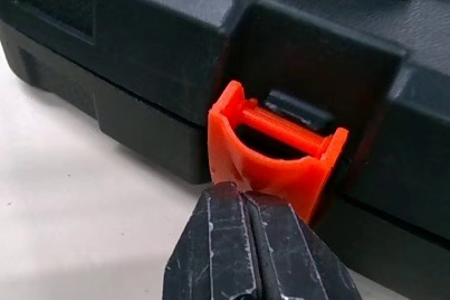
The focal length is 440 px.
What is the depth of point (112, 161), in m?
0.147
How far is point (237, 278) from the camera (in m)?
0.063
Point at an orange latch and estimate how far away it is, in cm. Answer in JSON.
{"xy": [298, 178], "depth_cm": 8.9}
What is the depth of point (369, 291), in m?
0.117
